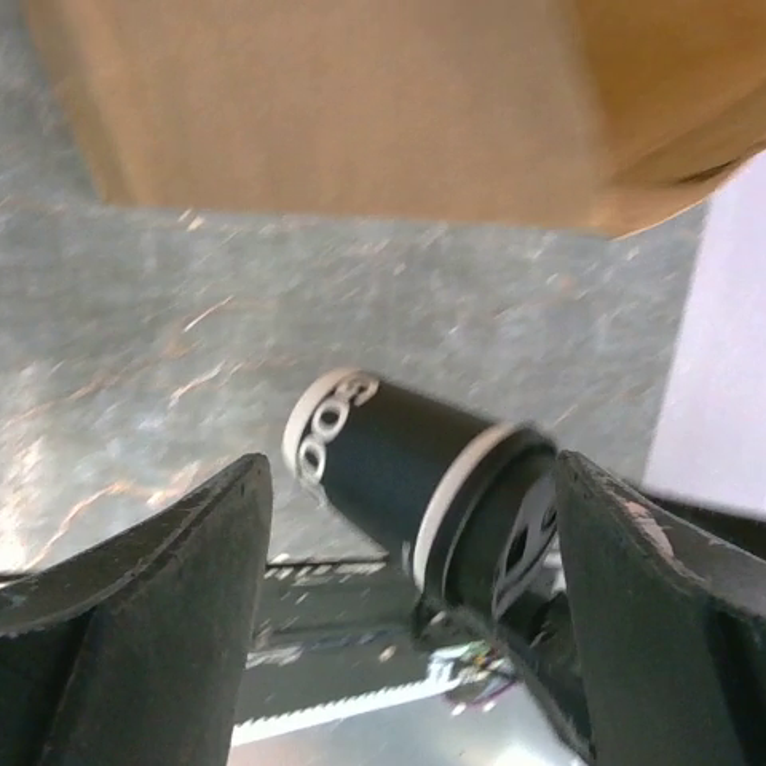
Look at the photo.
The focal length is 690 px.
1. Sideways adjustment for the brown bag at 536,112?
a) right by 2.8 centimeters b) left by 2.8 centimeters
a) right by 2.8 centimeters
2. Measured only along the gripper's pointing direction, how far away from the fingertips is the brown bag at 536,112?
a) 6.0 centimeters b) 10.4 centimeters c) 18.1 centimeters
a) 6.0 centimeters
